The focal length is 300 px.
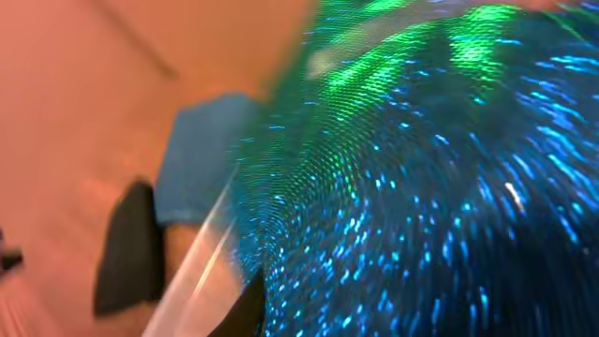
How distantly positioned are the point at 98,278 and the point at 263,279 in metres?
0.691

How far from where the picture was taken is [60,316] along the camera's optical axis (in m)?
0.623

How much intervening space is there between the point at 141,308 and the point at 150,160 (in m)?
0.373

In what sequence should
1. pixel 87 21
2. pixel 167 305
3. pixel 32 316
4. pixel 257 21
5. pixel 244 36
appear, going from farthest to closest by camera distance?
pixel 87 21 > pixel 32 316 > pixel 244 36 > pixel 257 21 > pixel 167 305

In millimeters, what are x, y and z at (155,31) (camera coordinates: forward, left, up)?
(721, 337, 325)

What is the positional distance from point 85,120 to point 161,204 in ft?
1.241

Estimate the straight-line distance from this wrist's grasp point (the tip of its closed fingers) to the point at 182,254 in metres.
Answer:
0.555

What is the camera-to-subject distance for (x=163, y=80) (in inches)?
34.30

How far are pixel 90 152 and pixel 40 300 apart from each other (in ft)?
1.196

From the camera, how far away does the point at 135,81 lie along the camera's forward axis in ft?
2.738

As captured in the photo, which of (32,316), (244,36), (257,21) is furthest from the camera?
(32,316)

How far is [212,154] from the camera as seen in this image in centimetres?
61.4

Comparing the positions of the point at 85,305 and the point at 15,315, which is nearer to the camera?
the point at 85,305

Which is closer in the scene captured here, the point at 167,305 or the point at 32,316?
the point at 167,305

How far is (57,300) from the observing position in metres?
0.651

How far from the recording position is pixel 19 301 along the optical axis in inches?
27.29

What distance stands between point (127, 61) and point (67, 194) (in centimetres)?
38.6

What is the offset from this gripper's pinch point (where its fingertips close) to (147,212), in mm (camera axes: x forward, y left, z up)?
(508, 298, -54)

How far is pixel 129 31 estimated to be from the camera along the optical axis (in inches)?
30.57

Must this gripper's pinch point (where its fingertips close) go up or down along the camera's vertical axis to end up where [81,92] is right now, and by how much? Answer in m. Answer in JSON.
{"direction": "up", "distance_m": 0.224}

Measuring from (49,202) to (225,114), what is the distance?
531 mm

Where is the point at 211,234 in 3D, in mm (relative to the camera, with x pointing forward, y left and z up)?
(432, 121, -96)

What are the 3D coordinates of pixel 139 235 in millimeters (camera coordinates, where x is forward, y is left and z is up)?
(573, 298, -129)

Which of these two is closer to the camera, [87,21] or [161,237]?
[161,237]

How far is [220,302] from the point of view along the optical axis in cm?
42.4

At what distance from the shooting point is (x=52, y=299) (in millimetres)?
657
